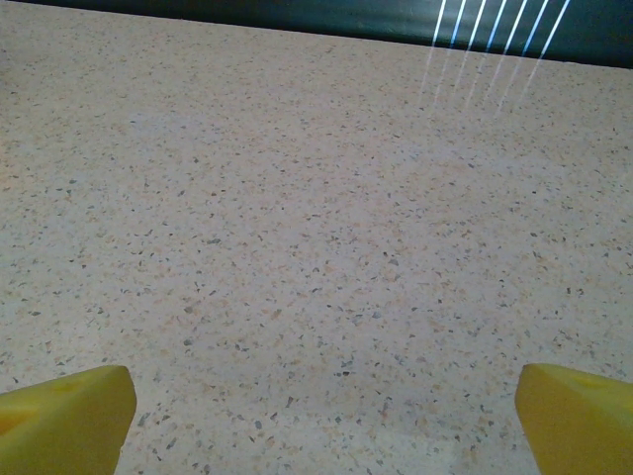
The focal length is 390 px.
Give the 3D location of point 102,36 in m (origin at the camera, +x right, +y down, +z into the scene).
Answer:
(-0.212, -0.202, 0.377)

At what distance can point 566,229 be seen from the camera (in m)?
0.23

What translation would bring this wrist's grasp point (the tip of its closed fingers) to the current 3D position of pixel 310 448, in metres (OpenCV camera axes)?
(-0.005, 0.049, 0.062)

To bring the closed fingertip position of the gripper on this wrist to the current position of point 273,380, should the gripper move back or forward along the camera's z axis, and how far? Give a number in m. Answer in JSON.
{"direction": "forward", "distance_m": 0.078}

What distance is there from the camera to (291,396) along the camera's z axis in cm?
16.7

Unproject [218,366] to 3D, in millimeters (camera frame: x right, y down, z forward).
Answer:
(-45, 56, 174)

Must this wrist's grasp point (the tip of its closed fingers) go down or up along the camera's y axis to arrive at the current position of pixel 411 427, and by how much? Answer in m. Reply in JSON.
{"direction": "down", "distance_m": 0.043}

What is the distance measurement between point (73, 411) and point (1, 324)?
0.15 meters

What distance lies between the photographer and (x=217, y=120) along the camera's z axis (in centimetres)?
29.4

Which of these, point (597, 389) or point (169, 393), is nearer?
point (597, 389)

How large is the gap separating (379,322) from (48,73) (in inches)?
13.65

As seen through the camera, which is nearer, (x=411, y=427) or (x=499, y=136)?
(x=411, y=427)

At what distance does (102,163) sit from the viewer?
0.26 meters

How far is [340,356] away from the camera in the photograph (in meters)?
0.18

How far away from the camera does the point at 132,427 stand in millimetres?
157

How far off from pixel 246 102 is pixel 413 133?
134 millimetres

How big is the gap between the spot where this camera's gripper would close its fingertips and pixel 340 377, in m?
0.09

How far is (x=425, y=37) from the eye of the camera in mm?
394

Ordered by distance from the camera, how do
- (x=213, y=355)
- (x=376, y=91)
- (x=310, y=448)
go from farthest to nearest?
(x=376, y=91), (x=213, y=355), (x=310, y=448)

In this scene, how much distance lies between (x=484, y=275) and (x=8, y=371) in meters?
0.23

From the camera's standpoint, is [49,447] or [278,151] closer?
[49,447]

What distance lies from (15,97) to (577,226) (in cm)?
41.9

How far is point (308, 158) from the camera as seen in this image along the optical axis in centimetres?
26.8

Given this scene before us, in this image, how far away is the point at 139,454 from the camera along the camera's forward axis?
151mm

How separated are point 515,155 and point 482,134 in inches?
1.22

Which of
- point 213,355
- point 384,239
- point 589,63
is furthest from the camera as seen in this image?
point 589,63

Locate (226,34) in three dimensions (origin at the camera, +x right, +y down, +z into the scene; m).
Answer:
(-0.092, -0.209, 0.388)
